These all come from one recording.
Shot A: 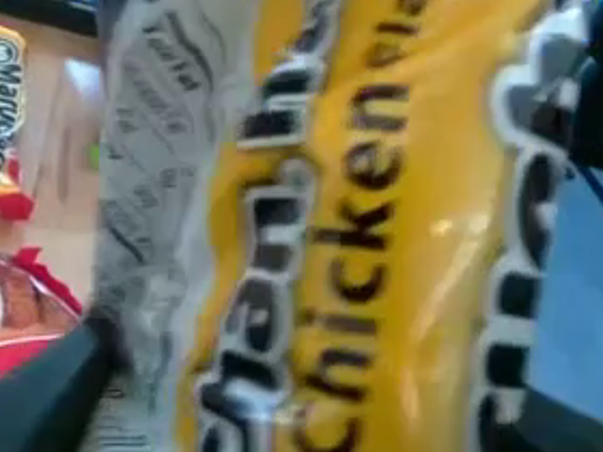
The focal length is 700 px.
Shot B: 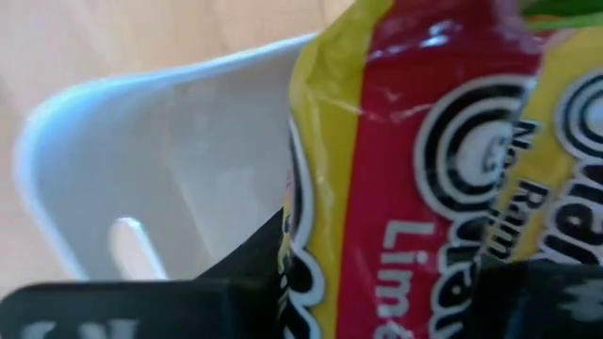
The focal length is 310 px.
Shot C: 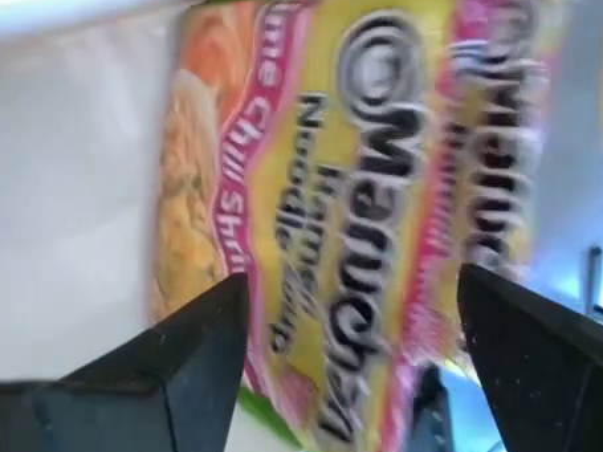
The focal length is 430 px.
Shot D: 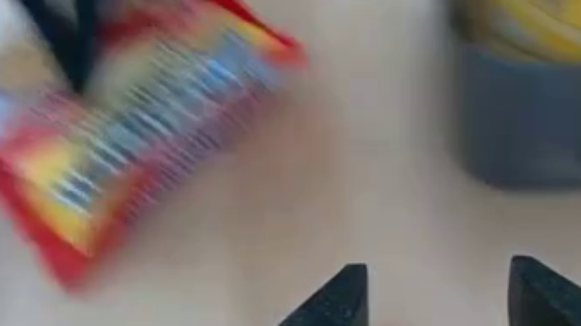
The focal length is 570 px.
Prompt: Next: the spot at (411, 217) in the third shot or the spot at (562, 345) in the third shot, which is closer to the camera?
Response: spot at (562, 345) in the third shot

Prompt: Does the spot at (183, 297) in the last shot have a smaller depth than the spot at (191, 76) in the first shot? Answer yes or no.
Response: No.

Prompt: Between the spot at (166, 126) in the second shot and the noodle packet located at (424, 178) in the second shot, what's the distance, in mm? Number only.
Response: 131

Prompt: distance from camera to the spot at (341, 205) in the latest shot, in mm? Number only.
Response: 229

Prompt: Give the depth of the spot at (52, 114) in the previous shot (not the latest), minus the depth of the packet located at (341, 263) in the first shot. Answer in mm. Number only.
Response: 80

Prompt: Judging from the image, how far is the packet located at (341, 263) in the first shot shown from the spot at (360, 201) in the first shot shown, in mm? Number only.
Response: 6

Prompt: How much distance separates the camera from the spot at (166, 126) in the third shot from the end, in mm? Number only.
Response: 147

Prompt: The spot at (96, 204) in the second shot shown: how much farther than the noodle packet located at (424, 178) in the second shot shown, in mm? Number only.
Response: 98

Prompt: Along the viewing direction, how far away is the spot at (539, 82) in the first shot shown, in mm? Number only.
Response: 65

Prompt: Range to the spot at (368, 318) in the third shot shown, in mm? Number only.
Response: 115

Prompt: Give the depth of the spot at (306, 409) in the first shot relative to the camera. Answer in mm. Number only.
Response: 62

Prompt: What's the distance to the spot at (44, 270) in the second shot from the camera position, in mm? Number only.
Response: 150

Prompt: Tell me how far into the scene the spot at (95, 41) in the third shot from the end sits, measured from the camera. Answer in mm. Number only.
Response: 132

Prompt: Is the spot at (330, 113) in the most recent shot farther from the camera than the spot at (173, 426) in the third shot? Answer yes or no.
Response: Yes.

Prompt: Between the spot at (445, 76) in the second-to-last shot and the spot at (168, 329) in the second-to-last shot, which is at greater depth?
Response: spot at (445, 76) in the second-to-last shot

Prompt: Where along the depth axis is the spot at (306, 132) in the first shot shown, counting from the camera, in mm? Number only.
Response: 67

